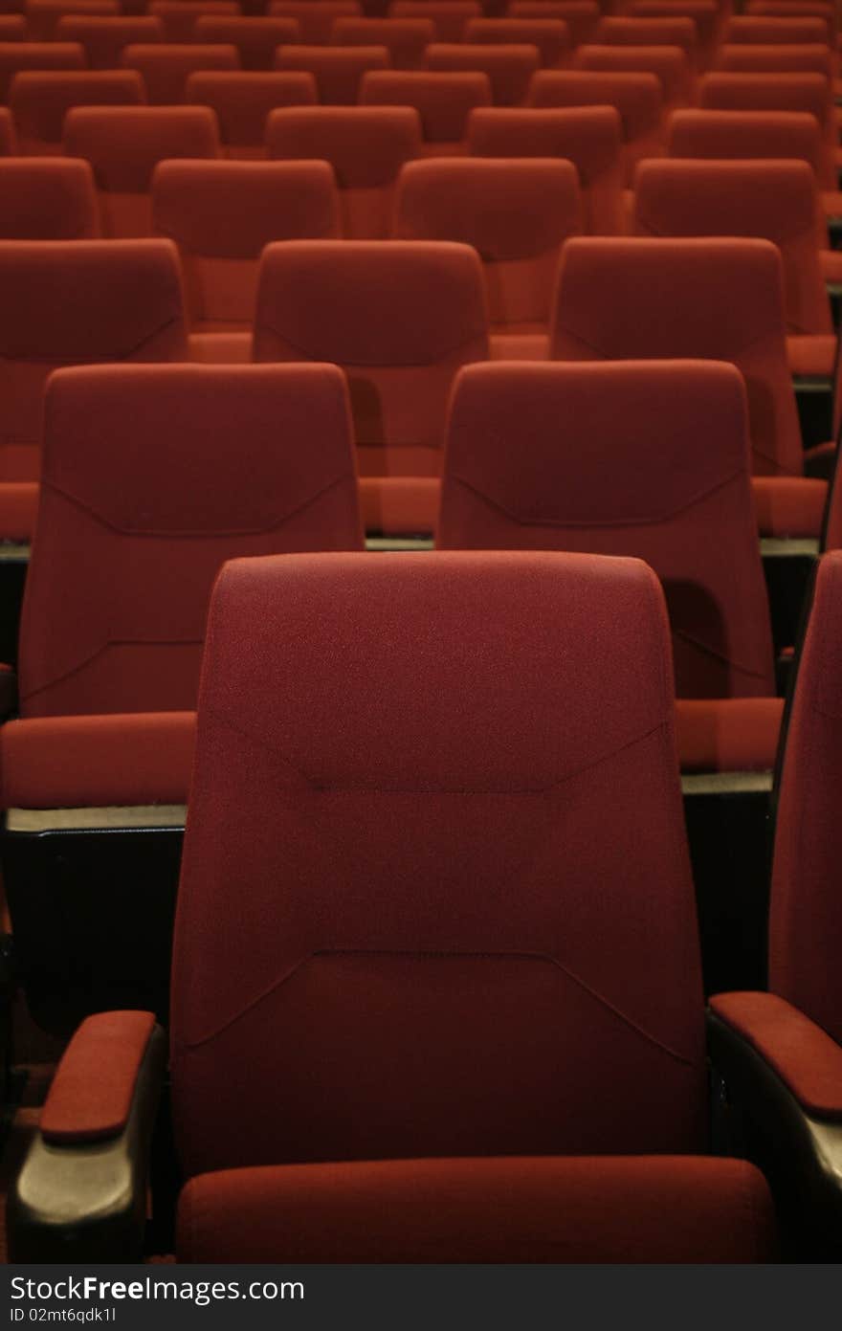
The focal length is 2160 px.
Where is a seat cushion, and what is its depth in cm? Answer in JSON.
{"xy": [486, 1210], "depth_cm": 193.0}
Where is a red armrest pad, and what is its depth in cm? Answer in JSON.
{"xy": [98, 1078], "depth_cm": 194.0}
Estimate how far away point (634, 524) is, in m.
3.024
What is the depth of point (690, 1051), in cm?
209.5
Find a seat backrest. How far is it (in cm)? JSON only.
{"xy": [436, 865], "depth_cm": 211.3}
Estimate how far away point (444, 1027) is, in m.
2.110
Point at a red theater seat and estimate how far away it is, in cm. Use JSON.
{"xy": [624, 497], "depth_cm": 301.3}
